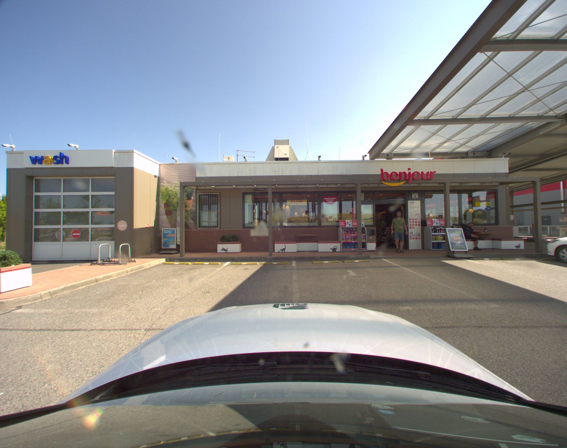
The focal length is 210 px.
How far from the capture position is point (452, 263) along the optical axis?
718cm

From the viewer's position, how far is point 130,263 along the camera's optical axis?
7.39 m

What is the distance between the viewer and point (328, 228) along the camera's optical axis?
10.3 meters

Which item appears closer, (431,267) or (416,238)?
(431,267)

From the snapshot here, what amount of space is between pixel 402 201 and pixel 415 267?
15.3 feet

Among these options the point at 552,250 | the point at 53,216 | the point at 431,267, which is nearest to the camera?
the point at 431,267

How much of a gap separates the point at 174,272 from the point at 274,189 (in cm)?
567

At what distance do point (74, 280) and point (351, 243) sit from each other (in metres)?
9.37

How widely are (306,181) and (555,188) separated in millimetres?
32946

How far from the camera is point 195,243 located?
10319 mm

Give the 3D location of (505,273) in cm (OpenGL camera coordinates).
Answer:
(601, -137, -585)

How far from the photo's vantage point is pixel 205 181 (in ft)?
28.9

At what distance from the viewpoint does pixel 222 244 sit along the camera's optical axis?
982 centimetres

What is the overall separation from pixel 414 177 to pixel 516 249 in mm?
6015

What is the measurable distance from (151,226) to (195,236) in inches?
76.5

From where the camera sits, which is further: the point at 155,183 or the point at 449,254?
the point at 155,183

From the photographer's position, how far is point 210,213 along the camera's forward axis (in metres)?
10.4

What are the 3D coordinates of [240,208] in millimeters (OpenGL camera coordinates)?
(-2304, 695, -10409)

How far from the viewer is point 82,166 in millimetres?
8650

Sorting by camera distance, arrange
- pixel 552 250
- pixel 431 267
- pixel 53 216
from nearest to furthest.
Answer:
1. pixel 431 267
2. pixel 552 250
3. pixel 53 216

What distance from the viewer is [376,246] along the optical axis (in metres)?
12.1

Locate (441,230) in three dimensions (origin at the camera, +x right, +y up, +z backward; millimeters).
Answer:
(7159, -365, -9875)

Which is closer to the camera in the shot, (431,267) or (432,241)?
(431,267)
